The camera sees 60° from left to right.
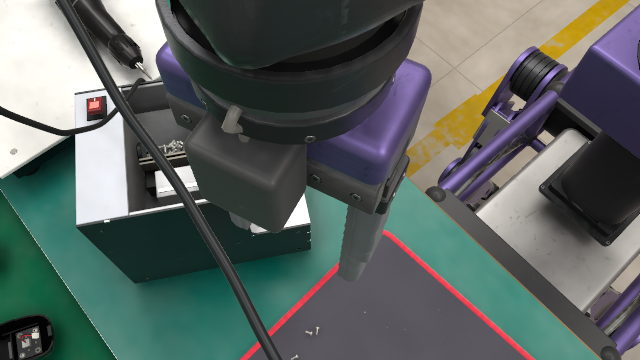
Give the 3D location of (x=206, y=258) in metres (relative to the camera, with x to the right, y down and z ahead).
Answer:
(-0.106, 0.073, 0.511)

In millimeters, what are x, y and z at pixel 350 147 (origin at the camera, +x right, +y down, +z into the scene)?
(9, -9, 159)

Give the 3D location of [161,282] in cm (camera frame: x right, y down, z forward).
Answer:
(-15.5, 10.0, 53.5)

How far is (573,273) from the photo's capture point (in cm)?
78.0

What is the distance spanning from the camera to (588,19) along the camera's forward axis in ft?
5.513

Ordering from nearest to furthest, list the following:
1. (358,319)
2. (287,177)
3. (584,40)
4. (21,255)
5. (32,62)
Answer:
(287,177) < (358,319) < (21,255) < (32,62) < (584,40)

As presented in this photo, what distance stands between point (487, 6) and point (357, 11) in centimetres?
174.0

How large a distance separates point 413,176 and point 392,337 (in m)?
0.951

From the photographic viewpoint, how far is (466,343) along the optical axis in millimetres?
509

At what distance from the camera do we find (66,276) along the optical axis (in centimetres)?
53.7

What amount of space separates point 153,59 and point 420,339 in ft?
1.336

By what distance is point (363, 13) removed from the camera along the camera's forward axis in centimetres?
11.7

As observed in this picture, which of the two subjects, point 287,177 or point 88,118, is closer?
point 287,177

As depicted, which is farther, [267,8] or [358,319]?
[358,319]

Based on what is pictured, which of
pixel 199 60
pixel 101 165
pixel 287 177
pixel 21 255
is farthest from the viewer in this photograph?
pixel 21 255

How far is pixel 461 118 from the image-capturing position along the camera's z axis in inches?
59.61

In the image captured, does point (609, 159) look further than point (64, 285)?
Yes

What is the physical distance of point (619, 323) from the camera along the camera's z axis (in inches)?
32.17

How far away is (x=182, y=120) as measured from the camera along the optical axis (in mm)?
199

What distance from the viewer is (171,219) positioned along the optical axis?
42.1cm

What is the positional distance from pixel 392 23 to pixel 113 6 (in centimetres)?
58.8

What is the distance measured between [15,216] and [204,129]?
50.8cm

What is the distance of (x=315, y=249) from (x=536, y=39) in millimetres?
1363
